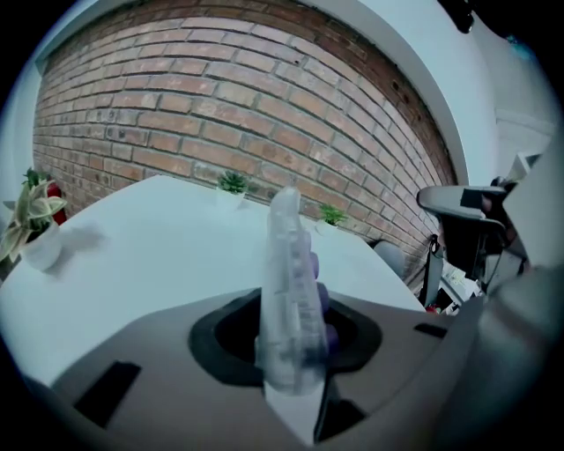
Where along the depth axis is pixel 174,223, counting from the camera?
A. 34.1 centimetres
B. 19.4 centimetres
B.
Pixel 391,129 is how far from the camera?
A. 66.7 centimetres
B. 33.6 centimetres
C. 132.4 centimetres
B.
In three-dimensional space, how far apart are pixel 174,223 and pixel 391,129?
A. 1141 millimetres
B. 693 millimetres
B.
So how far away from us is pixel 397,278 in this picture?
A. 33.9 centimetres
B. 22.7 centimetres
A.
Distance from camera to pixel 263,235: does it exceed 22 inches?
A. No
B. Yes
A.
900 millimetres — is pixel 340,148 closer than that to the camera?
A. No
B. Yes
B.
